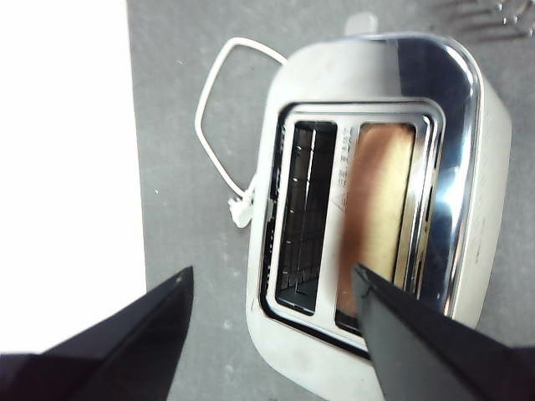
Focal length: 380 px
the bread depth along approach from the jaw tips: 11.1 cm
shift to point the fingers at the toaster: 1.1 cm right, then 13.8 cm down
lens-to-toaster distance: 28.4 cm
